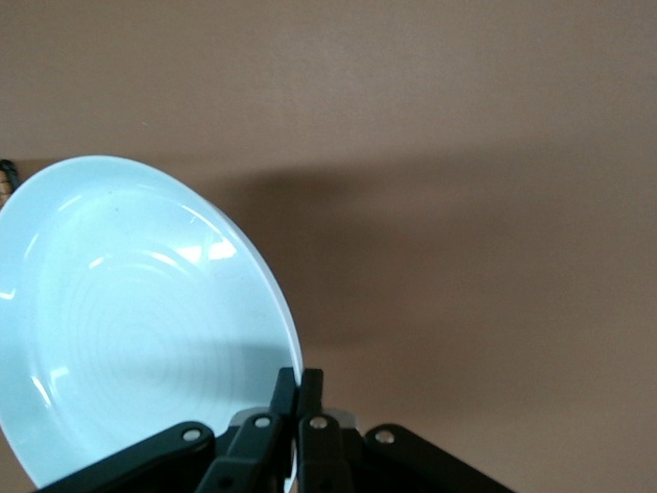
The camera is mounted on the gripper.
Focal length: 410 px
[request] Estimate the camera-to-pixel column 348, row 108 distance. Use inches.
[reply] 15.1
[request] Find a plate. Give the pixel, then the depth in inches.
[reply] column 129, row 329, 7.9 inches
